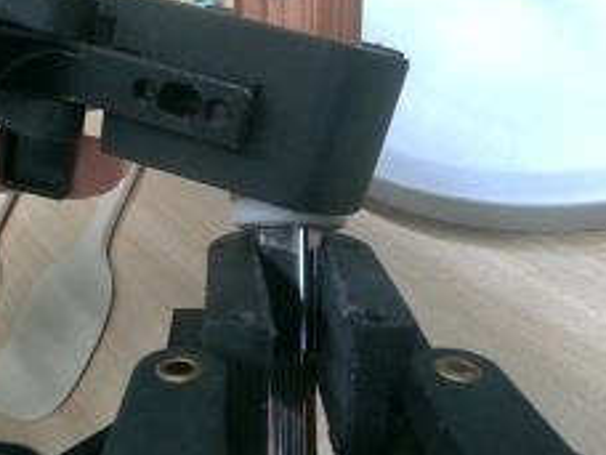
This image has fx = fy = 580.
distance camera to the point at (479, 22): 20.4 centimeters
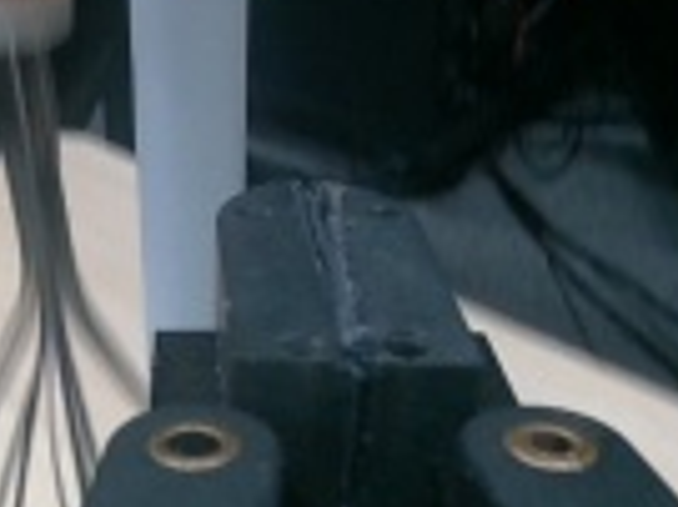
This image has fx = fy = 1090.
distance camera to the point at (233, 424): 7.4 centimeters
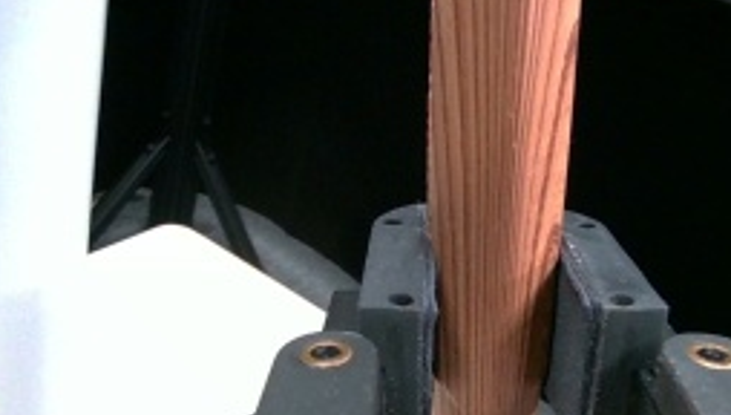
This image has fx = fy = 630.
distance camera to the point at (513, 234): 8.9 centimeters
